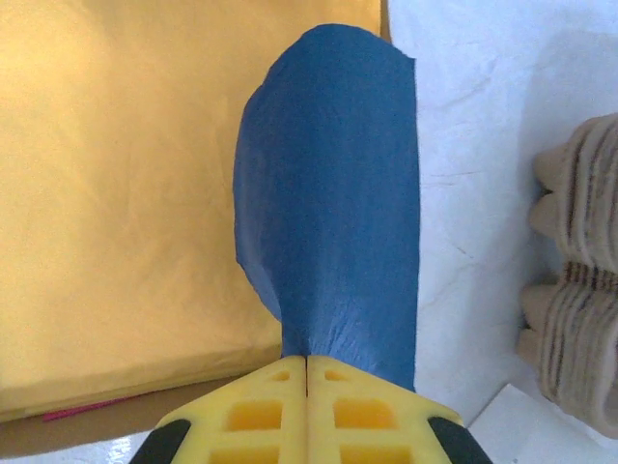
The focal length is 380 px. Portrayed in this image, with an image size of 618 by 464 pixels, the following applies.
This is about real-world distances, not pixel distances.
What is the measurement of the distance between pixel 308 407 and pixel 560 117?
0.33 metres

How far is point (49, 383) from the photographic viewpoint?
187 millimetres

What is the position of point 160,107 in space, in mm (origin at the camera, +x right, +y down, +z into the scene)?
(-69, -60, 182)

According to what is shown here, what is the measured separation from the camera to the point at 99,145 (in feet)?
0.58

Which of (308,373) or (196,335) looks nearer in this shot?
(308,373)

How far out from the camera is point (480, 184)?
0.934 feet

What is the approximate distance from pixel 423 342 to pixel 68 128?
267 mm

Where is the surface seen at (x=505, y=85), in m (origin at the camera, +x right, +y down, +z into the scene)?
(0.150, -0.109, 0.278)

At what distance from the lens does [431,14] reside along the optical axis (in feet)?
0.83

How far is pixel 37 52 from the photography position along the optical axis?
6.30 inches

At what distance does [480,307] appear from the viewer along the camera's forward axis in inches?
11.92

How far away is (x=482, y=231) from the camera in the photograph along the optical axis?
0.958 feet

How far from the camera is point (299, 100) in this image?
10.8cm

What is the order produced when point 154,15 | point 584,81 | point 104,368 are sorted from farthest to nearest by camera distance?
point 584,81 → point 104,368 → point 154,15

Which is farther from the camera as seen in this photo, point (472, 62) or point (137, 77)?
point (472, 62)

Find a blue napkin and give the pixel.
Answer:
(333, 193)

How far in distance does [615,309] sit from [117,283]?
0.29 m

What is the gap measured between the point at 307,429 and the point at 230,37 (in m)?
0.18
